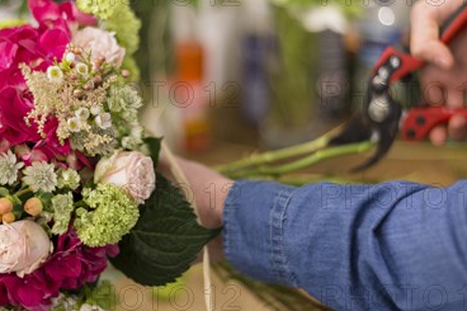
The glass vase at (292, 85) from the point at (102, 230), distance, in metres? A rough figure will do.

About 0.85 m.

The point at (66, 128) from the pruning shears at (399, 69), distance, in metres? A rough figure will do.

About 0.39 m.

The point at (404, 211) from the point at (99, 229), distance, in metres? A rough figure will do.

About 0.23 m.

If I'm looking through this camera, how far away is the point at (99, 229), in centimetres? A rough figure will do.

About 91 cm.

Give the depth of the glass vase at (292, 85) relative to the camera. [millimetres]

About 1725 mm.

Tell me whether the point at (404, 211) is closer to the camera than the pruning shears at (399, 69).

Yes.

